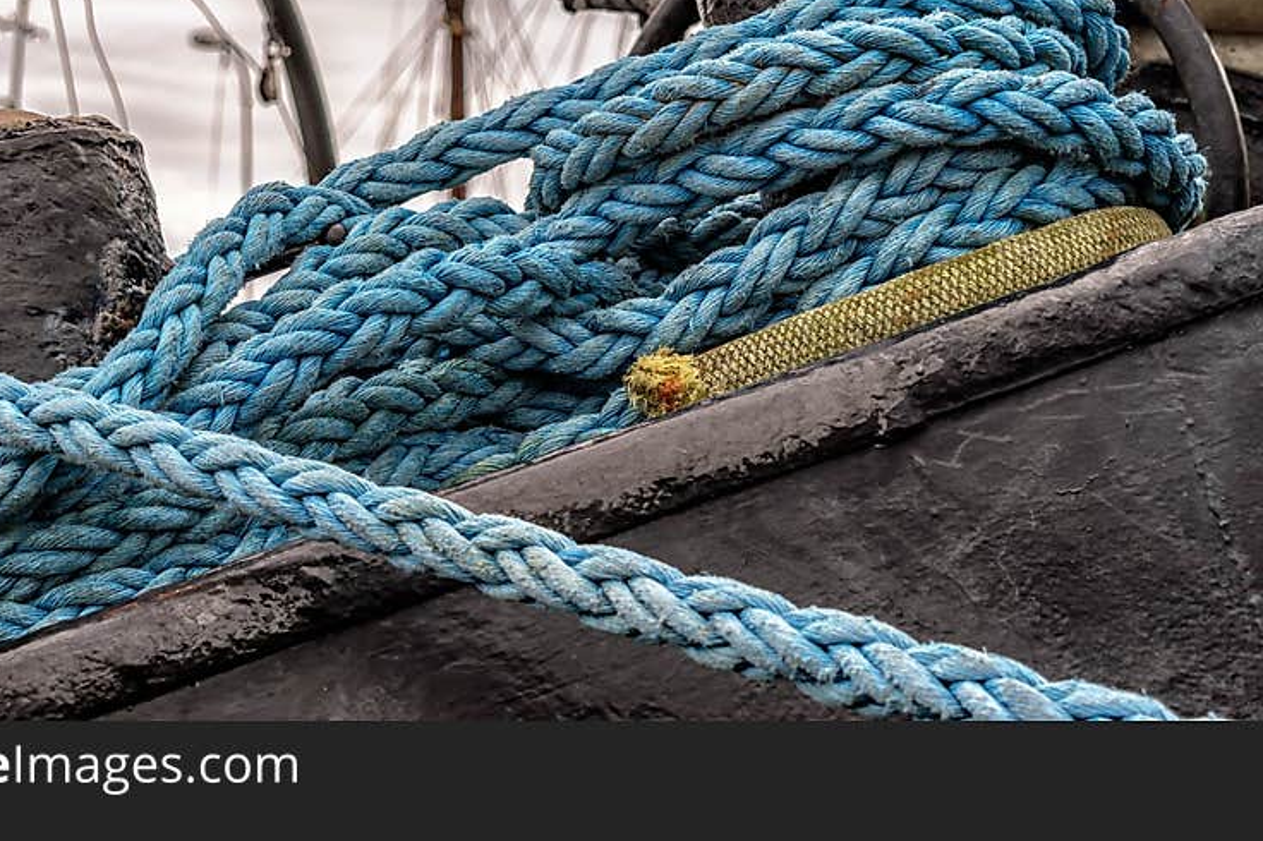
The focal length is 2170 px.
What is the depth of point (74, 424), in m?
1.487
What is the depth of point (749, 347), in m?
1.532
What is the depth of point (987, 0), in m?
1.582
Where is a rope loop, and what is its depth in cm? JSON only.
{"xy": [503, 340], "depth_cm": 157.6}
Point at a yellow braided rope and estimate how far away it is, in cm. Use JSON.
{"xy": [891, 309], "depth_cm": 151.7}
